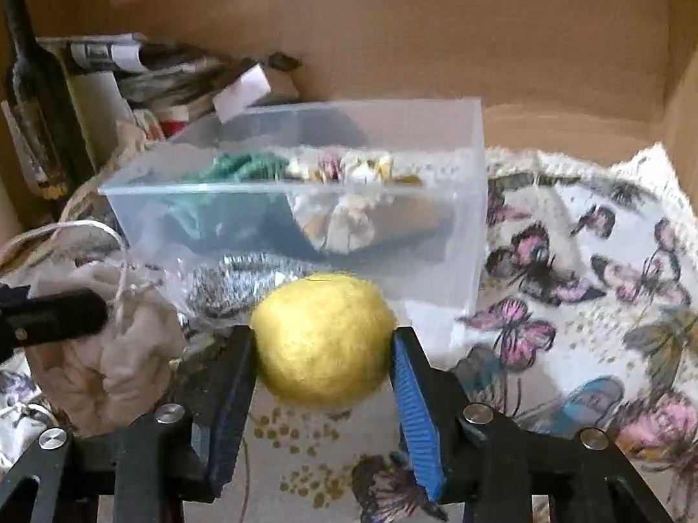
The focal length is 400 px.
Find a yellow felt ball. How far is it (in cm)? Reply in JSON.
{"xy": [322, 331], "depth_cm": 10.6}
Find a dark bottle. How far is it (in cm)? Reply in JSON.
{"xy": [39, 92], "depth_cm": 29.9}
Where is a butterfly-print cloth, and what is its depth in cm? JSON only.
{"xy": [612, 319], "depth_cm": 16.6}
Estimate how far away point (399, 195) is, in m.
0.174
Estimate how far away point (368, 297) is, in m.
0.117
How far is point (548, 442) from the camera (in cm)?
6.8
